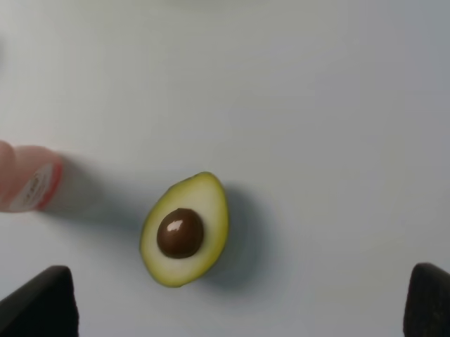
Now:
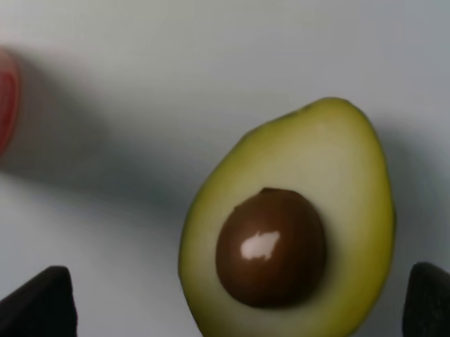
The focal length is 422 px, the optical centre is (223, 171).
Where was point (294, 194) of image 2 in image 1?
[190, 209]
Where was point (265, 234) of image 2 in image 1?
[177, 221]
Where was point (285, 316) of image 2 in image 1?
[186, 262]
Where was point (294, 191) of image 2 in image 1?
[190, 209]
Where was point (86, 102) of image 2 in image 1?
[95, 177]
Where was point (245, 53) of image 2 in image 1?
[171, 155]
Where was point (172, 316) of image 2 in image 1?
[133, 288]
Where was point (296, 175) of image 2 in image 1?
[191, 202]
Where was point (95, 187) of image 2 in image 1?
[96, 219]
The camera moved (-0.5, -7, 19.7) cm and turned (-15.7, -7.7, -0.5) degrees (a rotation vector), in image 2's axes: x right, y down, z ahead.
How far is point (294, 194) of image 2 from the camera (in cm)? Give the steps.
In image 1: (190, 209)
Lens distortion: small
With the camera's turn undone = (190, 209) rotated by (15.7, 7.7, 0.5) degrees = (247, 92)
Shift in y = 92 - 194 = -102 px
Pixels from centre = 92 - 171 = -79 px
Depth = (focal length * move down - pixels from centre * move ahead) / shift = (422 * (-7) - (-79) * 19.7) / (-102) = (-2954 - (-1556.3)) / (-102) = -1397.7 / (-102) = 13.7 cm
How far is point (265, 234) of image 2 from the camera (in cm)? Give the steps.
In image 1: (177, 221)
Lens distortion: small
With the camera's turn undone = (177, 221) rotated by (15.7, 7.7, 0.5) degrees = (234, 104)
Shift in y = 104 - 234 = -130 px
Pixels from centre = 104 - 171 = -67 px
Depth = (focal length * move down - pixels from centre * move ahead) / shift = (422 * (-7) - (-67) * 19.7) / (-130) = (-2954 - (-1319.9)) / (-130) = -1634.1 / (-130) = 12.6 cm
